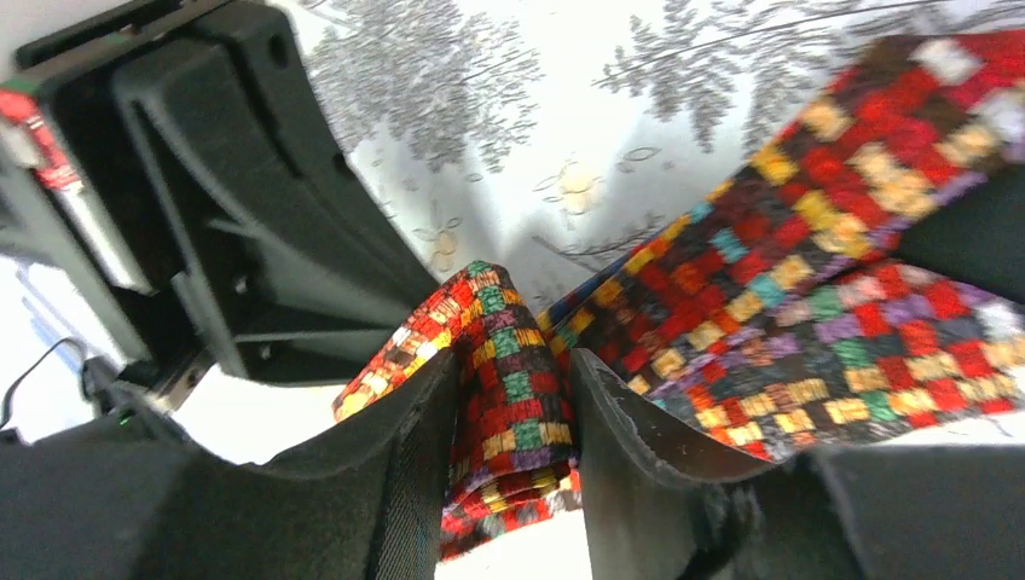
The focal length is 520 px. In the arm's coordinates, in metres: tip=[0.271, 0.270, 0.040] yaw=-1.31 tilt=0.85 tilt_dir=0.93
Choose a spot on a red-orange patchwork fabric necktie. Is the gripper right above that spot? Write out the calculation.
Red-orange patchwork fabric necktie: at (792, 338)
Spot straight below the gripper: (553, 340)
Gap right in the image ≈ 0.067 m
Gap up in the image ≈ 0.011 m
Image right, in the arm's axes = (cos(yaw), sin(yaw)) = (cos(-1.31), sin(-1.31)) = (0.258, -0.966)
Image up, in the arm's axes = (-sin(yaw), cos(yaw)) = (0.966, 0.258)
Move = gap right × image right + gap up × image up = 0.067 × (0.258, -0.966) + 0.011 × (0.966, 0.258) = (0.028, -0.062) m
New position = tip + move = (0.271, 0.270) + (0.028, -0.062) = (0.299, 0.208) m
Distance to move = √(0.028² + (-0.062)²) = 0.068 m
Lined up (within 0.02 m)? 0.068 ≥ 0.02, so no
